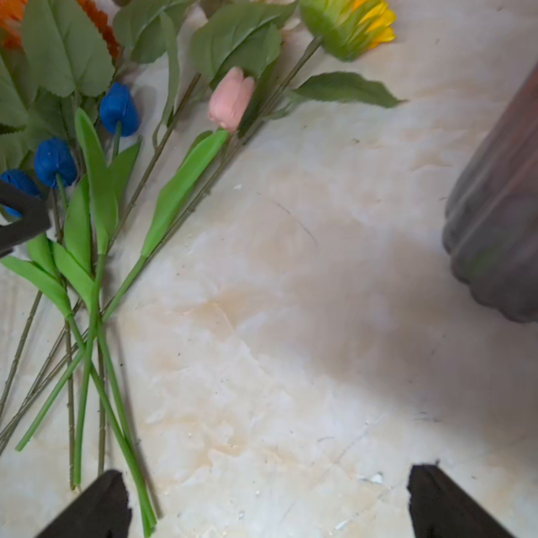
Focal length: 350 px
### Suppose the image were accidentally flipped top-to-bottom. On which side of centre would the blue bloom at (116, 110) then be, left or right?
Left

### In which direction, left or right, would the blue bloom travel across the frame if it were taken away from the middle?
Left

